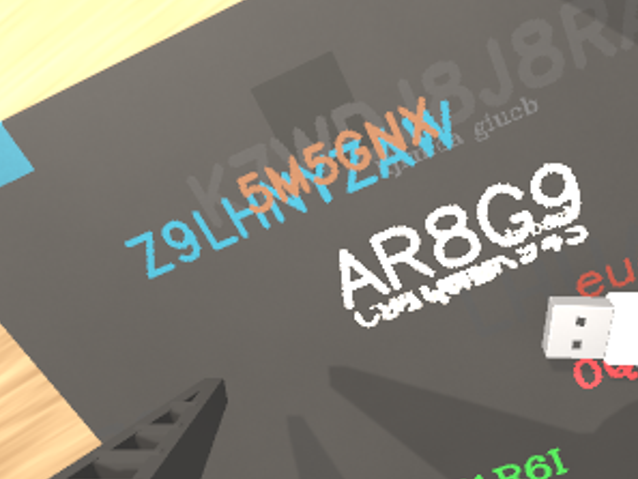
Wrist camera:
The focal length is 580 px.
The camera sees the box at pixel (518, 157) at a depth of 103 millimetres.
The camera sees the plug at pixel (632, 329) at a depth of 104 millimetres.
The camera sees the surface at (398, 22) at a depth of 98 millimetres.
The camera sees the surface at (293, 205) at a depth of 113 millimetres.
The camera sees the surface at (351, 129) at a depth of 106 millimetres.
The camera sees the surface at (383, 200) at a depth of 110 millimetres.
